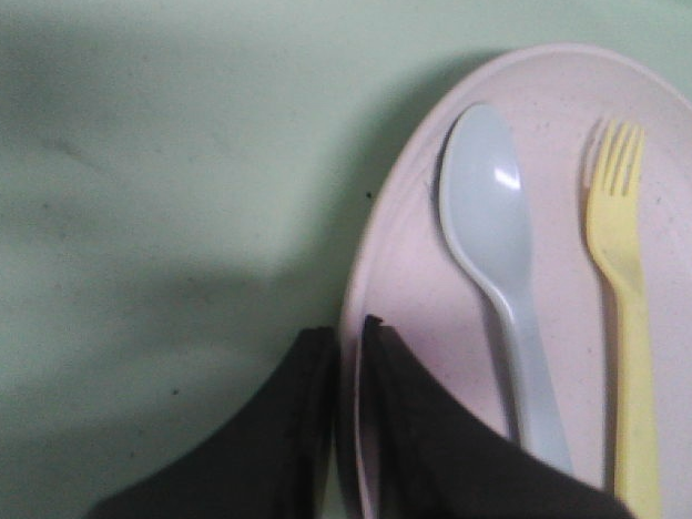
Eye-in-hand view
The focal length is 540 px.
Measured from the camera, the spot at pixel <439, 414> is 8cm away.
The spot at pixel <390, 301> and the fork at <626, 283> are 9cm apart.
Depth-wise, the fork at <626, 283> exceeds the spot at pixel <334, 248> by 5cm.
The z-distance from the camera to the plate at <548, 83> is 17cm.
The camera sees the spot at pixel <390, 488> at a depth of 9cm.
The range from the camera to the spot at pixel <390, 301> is 15cm.
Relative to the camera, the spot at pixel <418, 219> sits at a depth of 15cm.
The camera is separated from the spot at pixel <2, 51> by 11cm.
